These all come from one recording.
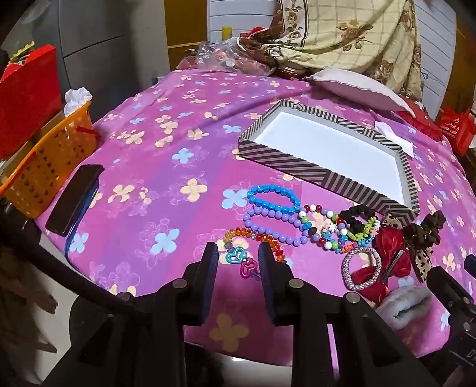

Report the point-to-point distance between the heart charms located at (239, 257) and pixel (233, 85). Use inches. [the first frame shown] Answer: 24.4 inches.
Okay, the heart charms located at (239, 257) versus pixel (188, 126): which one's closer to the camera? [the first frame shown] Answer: The heart charms located at (239, 257).
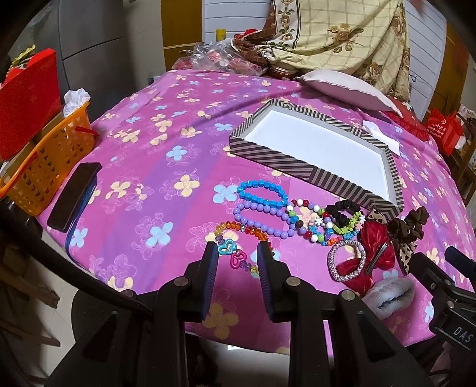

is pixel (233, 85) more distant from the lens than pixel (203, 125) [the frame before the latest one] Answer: Yes.
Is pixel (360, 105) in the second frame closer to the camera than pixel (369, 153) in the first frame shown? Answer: No.
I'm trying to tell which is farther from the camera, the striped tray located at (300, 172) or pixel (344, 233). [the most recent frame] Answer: The striped tray located at (300, 172).
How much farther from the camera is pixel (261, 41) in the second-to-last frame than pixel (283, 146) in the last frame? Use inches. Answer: 18.9 inches.
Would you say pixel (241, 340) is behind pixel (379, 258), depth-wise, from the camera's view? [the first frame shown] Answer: No.
